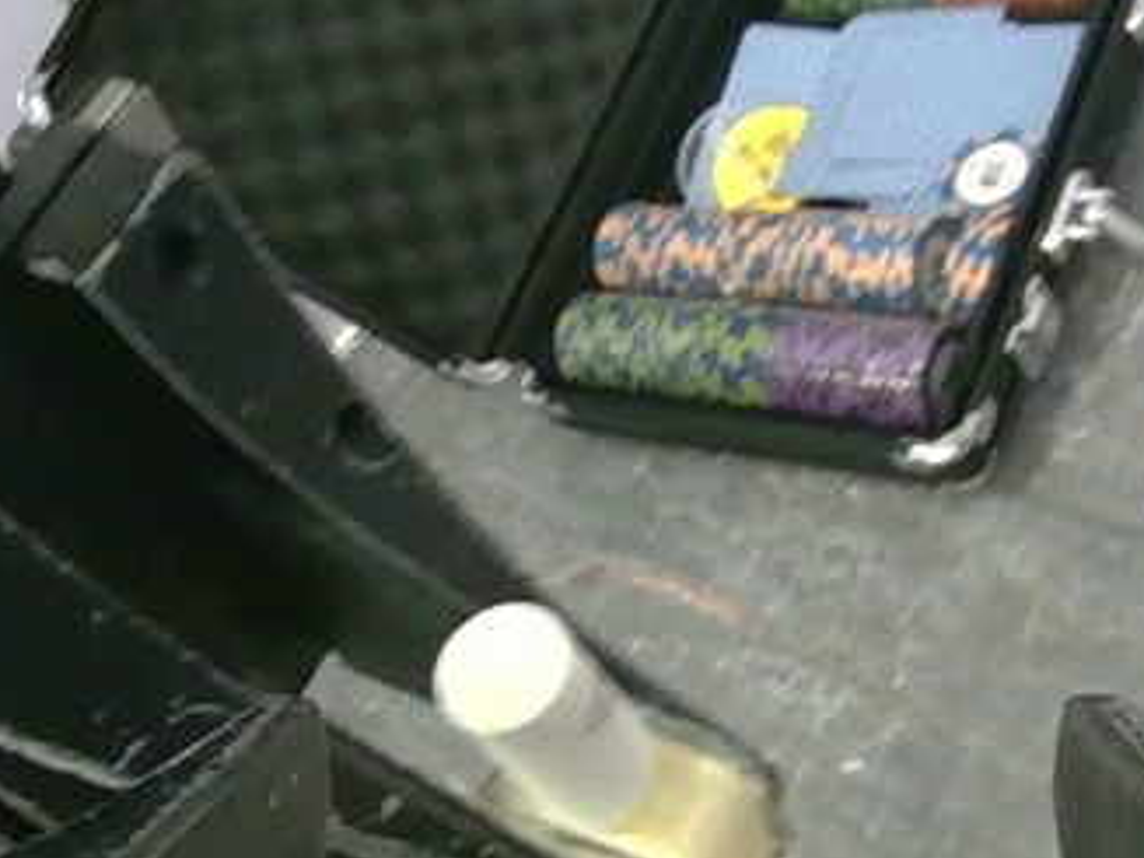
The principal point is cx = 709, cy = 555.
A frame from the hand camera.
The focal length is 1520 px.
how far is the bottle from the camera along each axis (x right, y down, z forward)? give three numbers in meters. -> [-0.011, 0.028, 0.182]
